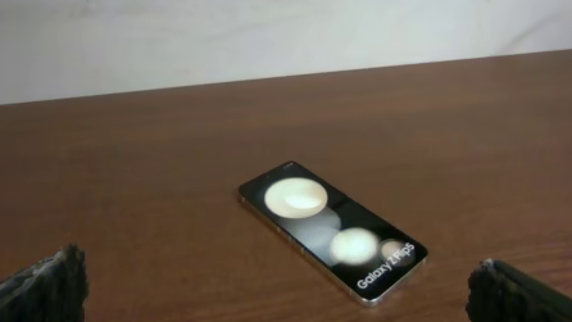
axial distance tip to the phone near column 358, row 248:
17.6 centimeters
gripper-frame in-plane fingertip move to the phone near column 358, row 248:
5.5 centimeters to the right, 14.7 centimeters down
